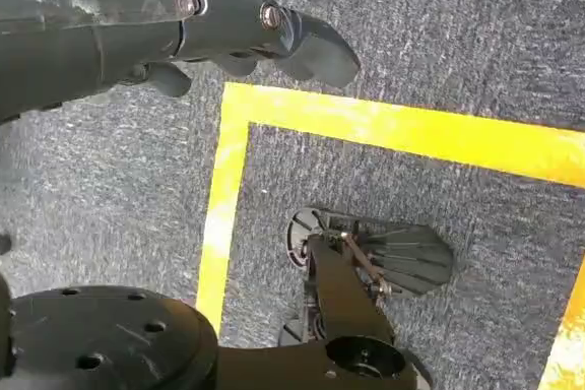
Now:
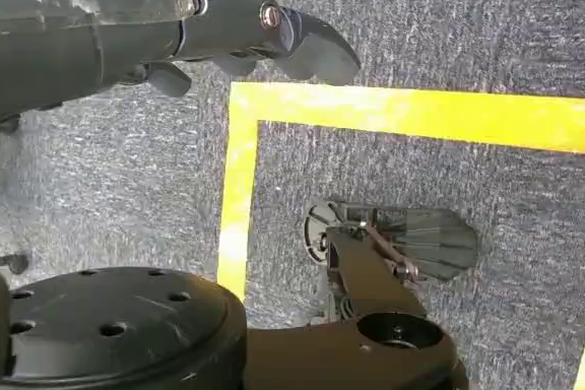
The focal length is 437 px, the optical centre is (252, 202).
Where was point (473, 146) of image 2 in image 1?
[456, 166]
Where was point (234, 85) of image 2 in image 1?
[227, 85]
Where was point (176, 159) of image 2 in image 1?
[165, 154]
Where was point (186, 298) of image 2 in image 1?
[162, 328]
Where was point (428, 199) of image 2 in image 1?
[408, 214]
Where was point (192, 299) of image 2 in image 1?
[167, 329]
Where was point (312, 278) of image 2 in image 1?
[291, 281]
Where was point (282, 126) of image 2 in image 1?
[273, 130]
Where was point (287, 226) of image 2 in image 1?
[271, 229]
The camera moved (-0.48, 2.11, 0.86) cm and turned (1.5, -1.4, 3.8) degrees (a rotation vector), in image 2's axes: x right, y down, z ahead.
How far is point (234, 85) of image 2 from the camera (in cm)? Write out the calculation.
Match in image 1: (227, 85)
Lens distortion: small
With the camera's turn undone = (227, 85) rotated by (-1.5, 1.4, -3.8) degrees = (231, 99)
Shift in y = 99 - 85 = 14 px
Pixels from centre = 99 - 202 = -103 px
Depth = (focal length × move down - pixels from centre × move ahead) / shift = (437 × 2.11 - (-103) × 0.86) / 14 = (922.07 - (-88.58)) / 14 = 1010.65 / 14 = 72.2 cm
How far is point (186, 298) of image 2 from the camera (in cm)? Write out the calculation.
Match in image 1: (162, 328)
Lens distortion: small
With the camera's turn undone = (162, 328) rotated by (-1.5, 1.4, -3.8) degrees = (181, 345)
Shift in y = 345 - 298 = 47 px
Pixels from centre = 345 - 202 = 143 px
Depth = (focal length × move down - pixels from centre × move ahead) / shift = (437 × 2.11 - 143 × 0.86) / 47 = (922.07 - 122.98) / 47 = 799.09 / 47 = 17.0 cm
